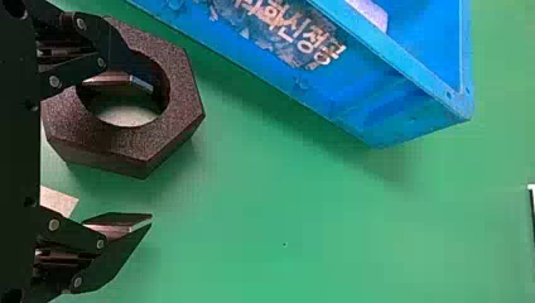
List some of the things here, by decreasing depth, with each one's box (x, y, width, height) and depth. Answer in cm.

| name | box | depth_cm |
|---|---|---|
| blue plastic bin | [126, 0, 348, 148] | 21.8 |
| dark brown hexagonal nut | [42, 19, 162, 160] | 14.2 |

